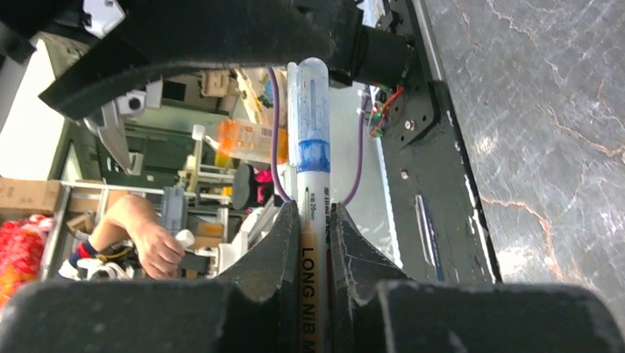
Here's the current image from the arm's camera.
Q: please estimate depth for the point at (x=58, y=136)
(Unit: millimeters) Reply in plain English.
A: That's 3969 mm.
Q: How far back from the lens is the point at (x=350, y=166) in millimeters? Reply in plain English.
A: Roughly 545 mm.
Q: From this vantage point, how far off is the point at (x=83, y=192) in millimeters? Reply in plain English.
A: Around 3364 mm.
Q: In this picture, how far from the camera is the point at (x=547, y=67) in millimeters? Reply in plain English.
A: 265 mm from the camera.
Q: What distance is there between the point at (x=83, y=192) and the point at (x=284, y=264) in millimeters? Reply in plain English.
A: Around 3842 mm.
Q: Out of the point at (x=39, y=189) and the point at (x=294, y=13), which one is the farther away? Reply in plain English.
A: Looks like the point at (x=39, y=189).
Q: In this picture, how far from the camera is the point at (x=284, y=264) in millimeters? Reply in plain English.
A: 87 mm.
